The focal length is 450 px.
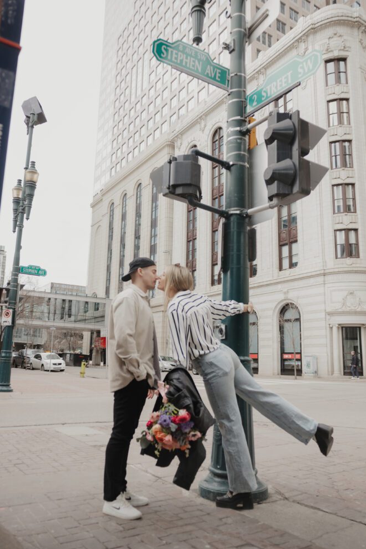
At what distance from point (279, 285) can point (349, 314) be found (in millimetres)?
6677

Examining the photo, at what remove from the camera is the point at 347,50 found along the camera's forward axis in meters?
35.3

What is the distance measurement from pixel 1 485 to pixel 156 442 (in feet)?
6.35

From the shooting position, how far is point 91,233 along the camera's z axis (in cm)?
7624

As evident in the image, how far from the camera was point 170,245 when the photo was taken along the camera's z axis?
2095 inches

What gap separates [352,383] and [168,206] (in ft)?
112

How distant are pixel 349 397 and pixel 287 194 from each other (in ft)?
41.8

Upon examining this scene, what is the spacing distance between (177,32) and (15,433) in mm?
63637

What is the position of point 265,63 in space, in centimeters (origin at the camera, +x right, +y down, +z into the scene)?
(731, -1872, 4004)

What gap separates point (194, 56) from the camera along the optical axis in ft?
17.2

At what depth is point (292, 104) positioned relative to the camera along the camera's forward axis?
37790mm

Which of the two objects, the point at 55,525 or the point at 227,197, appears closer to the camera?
the point at 55,525

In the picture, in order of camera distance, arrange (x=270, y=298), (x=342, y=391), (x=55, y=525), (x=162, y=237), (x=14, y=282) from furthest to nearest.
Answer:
(x=162, y=237) > (x=270, y=298) > (x=342, y=391) > (x=14, y=282) > (x=55, y=525)

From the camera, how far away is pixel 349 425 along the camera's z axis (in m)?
8.57

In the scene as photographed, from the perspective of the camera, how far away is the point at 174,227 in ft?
172

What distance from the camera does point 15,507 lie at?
355 cm

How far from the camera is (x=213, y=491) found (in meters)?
3.86

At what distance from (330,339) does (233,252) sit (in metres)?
29.5

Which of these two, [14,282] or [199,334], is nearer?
[199,334]

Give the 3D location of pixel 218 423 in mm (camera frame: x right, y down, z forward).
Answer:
(293, 1226, 3695)

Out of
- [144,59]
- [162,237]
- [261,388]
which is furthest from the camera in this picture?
[144,59]

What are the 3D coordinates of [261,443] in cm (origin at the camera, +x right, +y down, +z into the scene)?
(116, 249, 662)

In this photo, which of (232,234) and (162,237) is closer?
(232,234)
